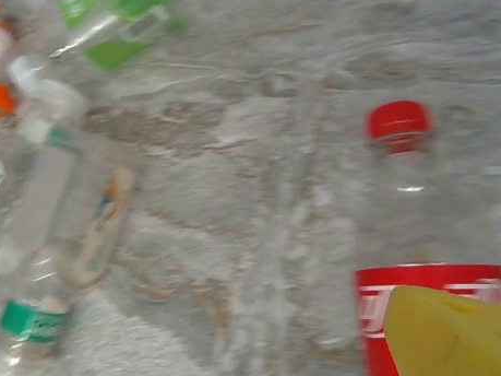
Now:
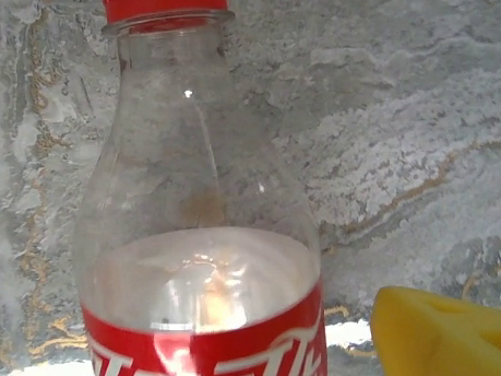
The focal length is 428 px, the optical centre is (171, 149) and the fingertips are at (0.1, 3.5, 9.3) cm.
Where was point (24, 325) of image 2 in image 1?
[287, 338]
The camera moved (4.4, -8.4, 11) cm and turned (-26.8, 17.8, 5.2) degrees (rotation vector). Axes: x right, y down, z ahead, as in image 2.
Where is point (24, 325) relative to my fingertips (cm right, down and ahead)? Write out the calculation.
In image 1: (287, 338)
Lens distortion: small
Corrected for the turn = (287, 338) rotated by (26.8, -17.8, -5.2) degrees = (152, 119)
Disparity in y = 119 - 325 = -206 px
Pixels from centre = 119 - 149 = -30 px
Depth = (focal length · move down - pixels from centre · move ahead) / disparity = (428 · (-8.4) - (-30) · 11) / (-206) = (-3595.2 - (-330)) / (-206) = -3265.2 / (-206) = 15.9 cm
Right of the camera = (x - centre x) · depth / focal length = (24 - 171) · 15.9 / 428 = -5.5 cm
Down from the camera = (y - centre y) · depth / focal length = (325 - 149) · 15.9 / 428 = 6.5 cm
From the fingertips = (right, down, depth) - fingertips = (-5.5, 6.5, 15.9) - (0.1, 3.5, 9.3) = (-5.6, 3.0, 6.6) cm
Would the fingertips close on that exact spot? no
